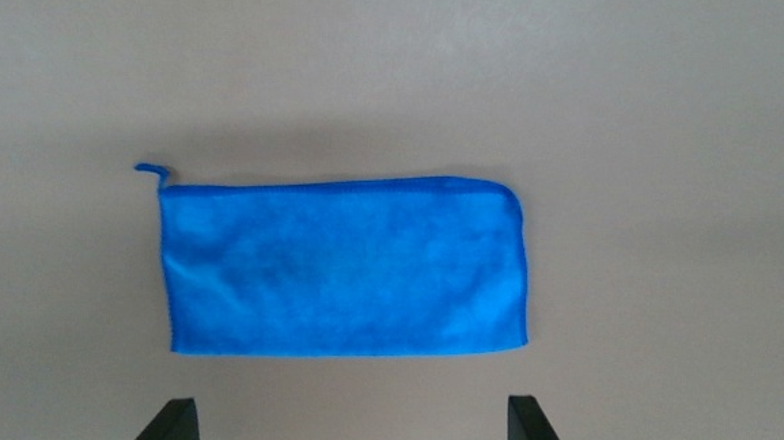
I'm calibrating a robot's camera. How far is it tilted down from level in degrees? 75°
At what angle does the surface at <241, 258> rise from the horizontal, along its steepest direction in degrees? 2°
